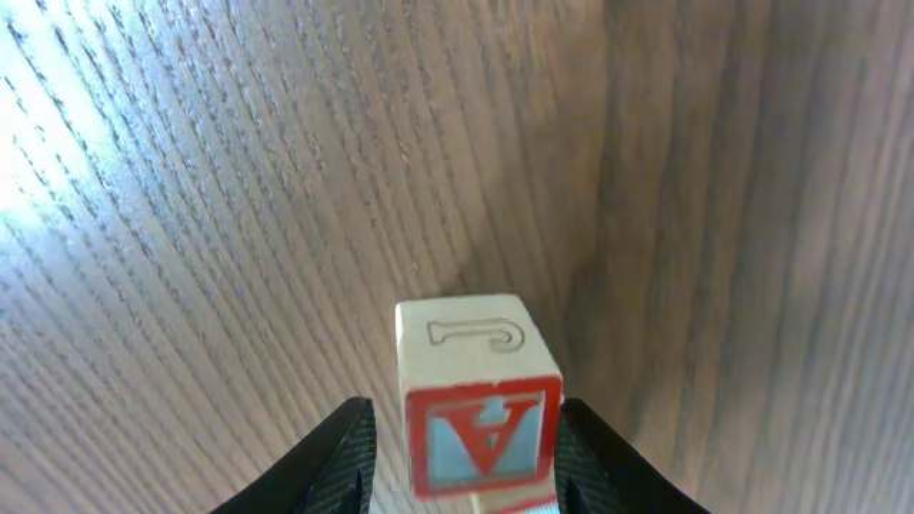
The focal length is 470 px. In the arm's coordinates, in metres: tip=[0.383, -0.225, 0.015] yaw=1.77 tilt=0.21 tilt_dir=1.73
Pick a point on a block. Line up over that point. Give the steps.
Block: at (480, 377)
Going straight down, the gripper lands at: (455, 422)
Gap right in the picture ≈ 0.004 m
Gap up in the picture ≈ 0.015 m
Picture right, in the arm's axes = (cos(yaw), sin(yaw)) = (cos(1.77), sin(1.77)) = (-0.198, 0.980)
Picture up, in the arm's axes = (-sin(yaw), cos(yaw)) = (-0.980, -0.198)
Move = gap right × picture right + gap up × picture up = 0.004 × (-0.198, 0.980) + 0.015 × (-0.980, -0.198) = (-0.015, 0.001) m
Target = tip + move = (0.383, -0.225) + (-0.015, 0.001) = (0.368, -0.224) m
Length of the move = √((-0.015)² + 0.001²) = 0.015 m
Lined up already (within 0.02 m)? 0.015 < 0.02, so yes
